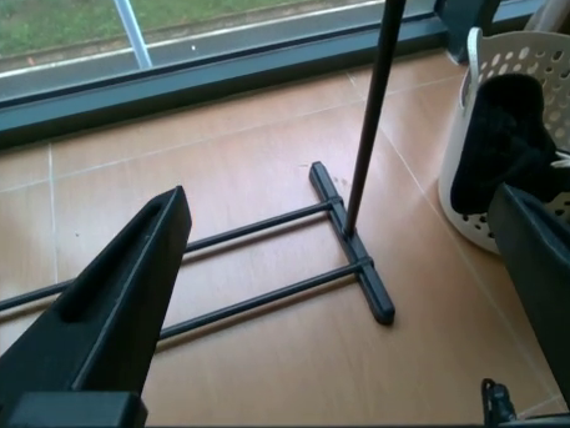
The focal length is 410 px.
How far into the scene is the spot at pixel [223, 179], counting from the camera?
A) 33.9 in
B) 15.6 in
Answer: A) 33.9 in
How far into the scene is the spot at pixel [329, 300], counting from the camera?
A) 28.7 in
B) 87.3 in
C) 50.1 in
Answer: A) 28.7 in
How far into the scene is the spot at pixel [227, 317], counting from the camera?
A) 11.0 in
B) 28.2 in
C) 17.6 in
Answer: B) 28.2 in
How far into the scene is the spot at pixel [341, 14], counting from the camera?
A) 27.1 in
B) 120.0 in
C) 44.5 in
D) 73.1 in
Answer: C) 44.5 in
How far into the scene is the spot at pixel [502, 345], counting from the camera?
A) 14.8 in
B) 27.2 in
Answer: B) 27.2 in
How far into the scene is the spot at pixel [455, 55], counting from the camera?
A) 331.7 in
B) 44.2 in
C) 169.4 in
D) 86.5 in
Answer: B) 44.2 in
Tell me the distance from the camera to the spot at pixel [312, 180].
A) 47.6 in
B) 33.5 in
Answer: B) 33.5 in
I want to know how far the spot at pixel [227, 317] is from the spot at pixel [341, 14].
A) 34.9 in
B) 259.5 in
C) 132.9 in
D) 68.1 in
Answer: A) 34.9 in
